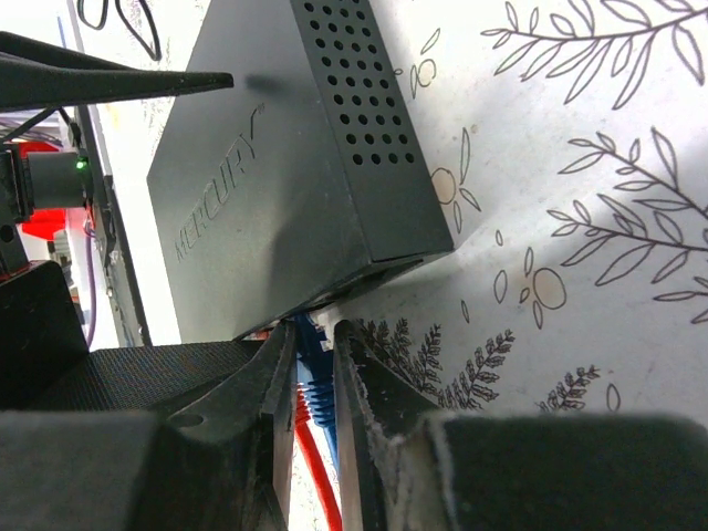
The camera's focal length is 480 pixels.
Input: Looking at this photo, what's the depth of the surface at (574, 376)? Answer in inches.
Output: 3.7
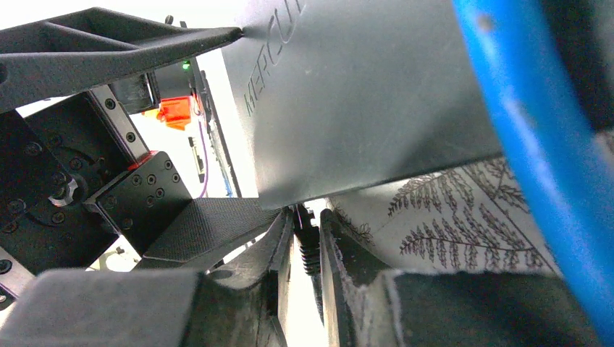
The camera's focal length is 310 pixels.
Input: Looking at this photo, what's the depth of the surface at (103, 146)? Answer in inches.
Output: 6.6
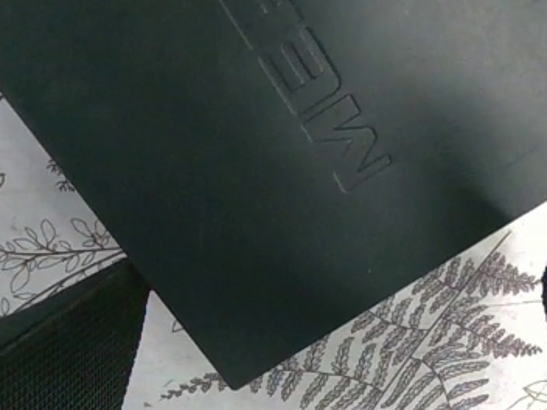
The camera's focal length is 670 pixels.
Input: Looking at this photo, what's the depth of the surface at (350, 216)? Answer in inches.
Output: 5.3
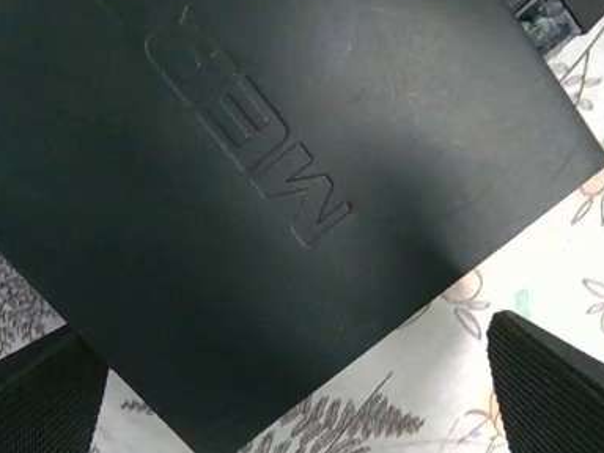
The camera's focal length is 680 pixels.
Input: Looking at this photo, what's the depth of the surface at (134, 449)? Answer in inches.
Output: 6.3
